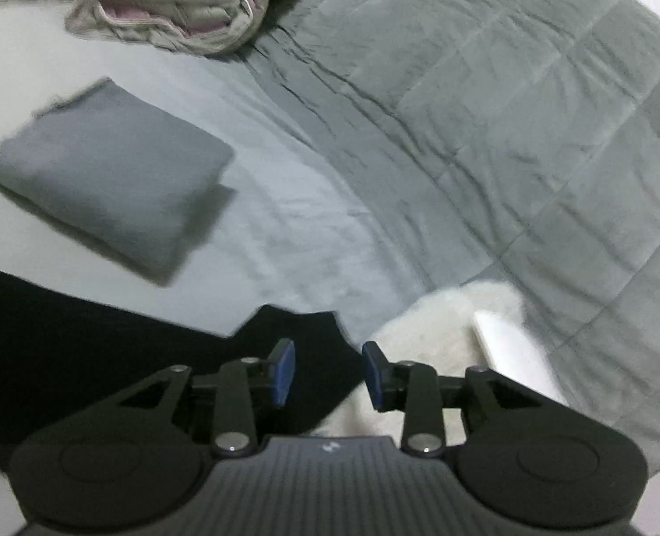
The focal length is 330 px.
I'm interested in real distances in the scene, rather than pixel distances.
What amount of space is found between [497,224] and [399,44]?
0.38 m

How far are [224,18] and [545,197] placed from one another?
2.492 feet

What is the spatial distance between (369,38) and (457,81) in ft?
0.74

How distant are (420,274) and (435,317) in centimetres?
14.0

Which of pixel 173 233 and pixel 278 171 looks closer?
pixel 173 233

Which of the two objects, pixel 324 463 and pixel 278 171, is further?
pixel 278 171

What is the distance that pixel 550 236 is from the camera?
1.079 feet

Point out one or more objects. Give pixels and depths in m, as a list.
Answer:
- grey quilted cover [502,130]: 0.374 m
- black sleeve [84,333]: 0.143 m
- folded grey garment [106,179]: 0.179 m

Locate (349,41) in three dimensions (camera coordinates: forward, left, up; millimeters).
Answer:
(547, -40, 460)

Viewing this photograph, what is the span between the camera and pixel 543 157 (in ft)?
1.11

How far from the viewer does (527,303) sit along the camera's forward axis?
34.0 cm

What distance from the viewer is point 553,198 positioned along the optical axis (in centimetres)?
33.0

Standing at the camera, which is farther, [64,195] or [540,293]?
[540,293]

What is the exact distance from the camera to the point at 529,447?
0.162ft

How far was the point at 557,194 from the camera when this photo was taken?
1.072 ft

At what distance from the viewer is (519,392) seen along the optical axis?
73 mm

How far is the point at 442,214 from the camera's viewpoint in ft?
1.34

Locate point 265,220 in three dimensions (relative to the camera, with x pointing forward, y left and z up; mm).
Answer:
(307, 62, 45)
